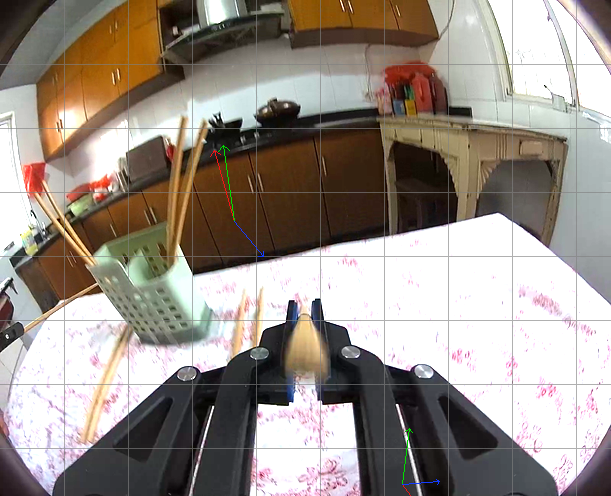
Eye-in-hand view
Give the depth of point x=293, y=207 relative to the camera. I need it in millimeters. approx. 1423mm
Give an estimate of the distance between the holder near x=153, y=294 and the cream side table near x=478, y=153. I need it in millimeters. approx. 836mm
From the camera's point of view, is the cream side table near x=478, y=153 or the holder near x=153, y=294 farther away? the cream side table
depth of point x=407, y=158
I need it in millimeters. approx. 1278mm
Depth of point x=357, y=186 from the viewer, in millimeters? approx. 1394mm
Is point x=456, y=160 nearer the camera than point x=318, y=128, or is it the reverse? point x=456, y=160
